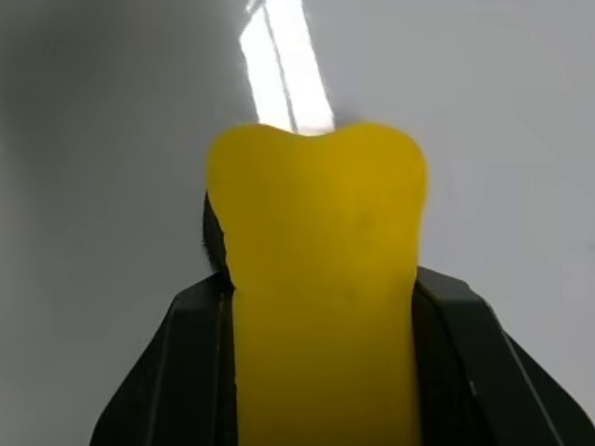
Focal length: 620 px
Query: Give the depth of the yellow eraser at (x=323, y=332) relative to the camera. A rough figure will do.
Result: Somewhere near 8 centimeters.
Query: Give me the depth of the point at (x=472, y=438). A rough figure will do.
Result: It's roughly 7 centimeters from the lens.
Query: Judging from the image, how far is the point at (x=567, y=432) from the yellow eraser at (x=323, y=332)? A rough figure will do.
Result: Looks like 3 centimeters.
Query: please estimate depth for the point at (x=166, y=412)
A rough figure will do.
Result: About 6 centimeters.
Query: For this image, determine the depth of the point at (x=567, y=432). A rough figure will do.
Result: It's roughly 6 centimeters from the lens.
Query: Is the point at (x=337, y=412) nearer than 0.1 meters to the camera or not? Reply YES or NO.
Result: YES.
